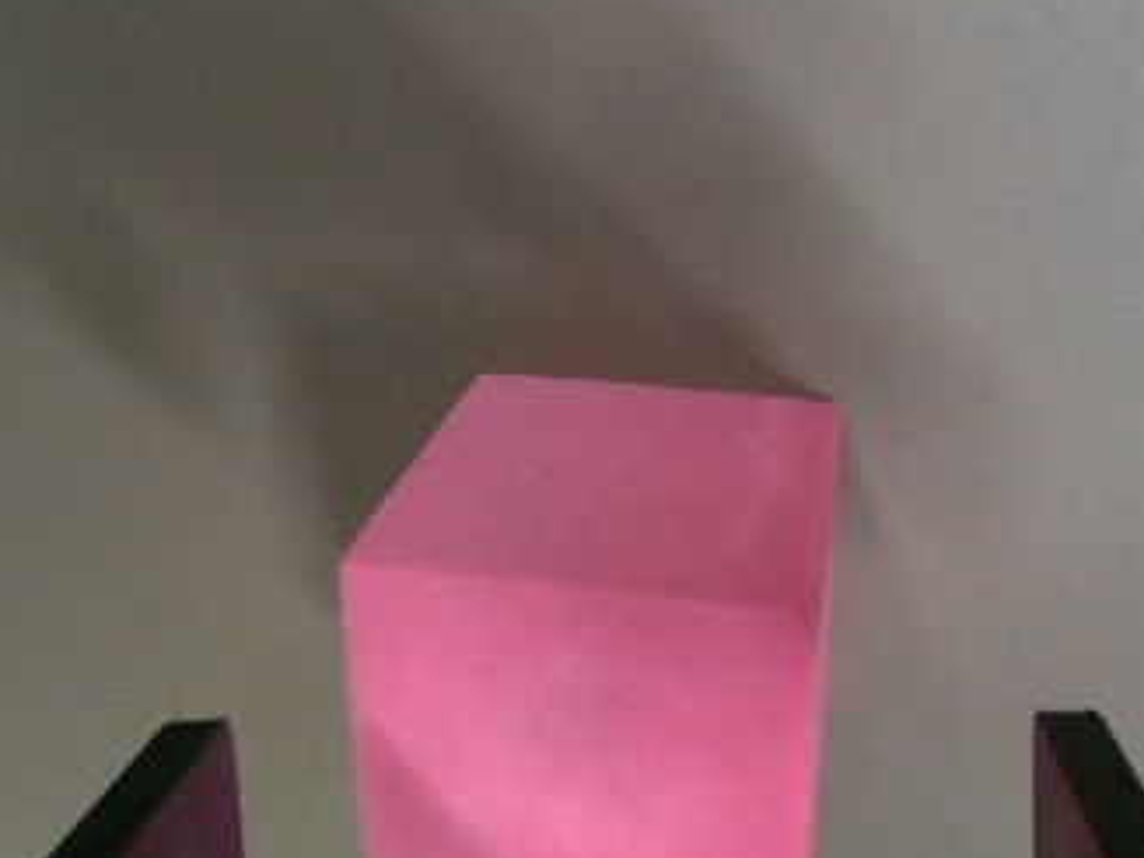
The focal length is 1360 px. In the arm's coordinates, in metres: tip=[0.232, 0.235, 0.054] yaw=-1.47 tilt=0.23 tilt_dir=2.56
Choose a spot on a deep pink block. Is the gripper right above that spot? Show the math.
Deep pink block: at (585, 593)
Going straight down, the gripper lands at: (640, 733)
Offset right in the picture ≈ -0.005 m
Offset up in the picture ≈ 0.023 m
Picture right, in the arm's axes = (cos(yaw), sin(yaw)) = (cos(-1.47), sin(-1.47)) = (0.101, -0.995)
Picture up, in the arm's axes = (-sin(yaw), cos(yaw)) = (0.995, 0.101)
Move = offset right × picture right + offset up × picture up = -0.005 × (0.101, -0.995) + 0.023 × (0.995, 0.101) = (0.022, 0.007) m
New position = tip + move = (0.232, 0.235) + (0.022, 0.007) = (0.254, 0.242) m
Length of the move = √(0.022² + 0.007²) = 0.023 m
Lined up (within 0.02 m)? 0.023 ≥ 0.02, so no
